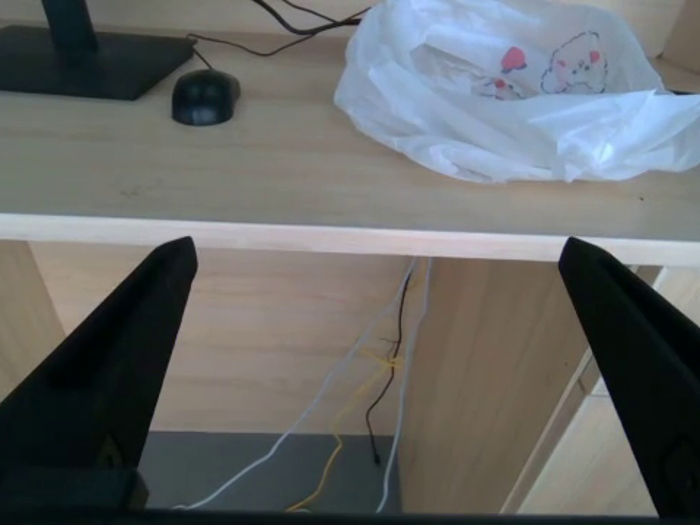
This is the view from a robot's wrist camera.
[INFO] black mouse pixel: x=204, y=96
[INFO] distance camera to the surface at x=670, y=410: 8.5 centimeters
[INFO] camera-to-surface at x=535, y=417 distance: 46.0 centimeters
